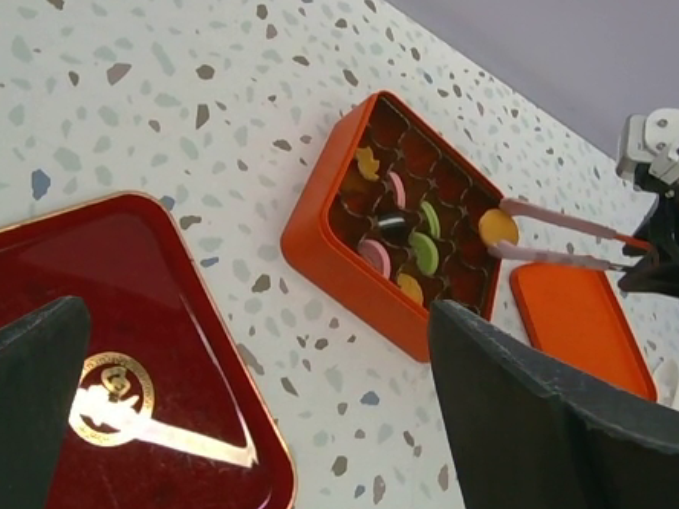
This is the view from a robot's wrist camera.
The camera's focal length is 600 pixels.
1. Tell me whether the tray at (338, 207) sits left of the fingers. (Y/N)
N
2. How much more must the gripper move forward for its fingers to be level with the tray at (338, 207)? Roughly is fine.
0.25 metres
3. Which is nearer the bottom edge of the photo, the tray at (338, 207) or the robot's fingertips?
the robot's fingertips
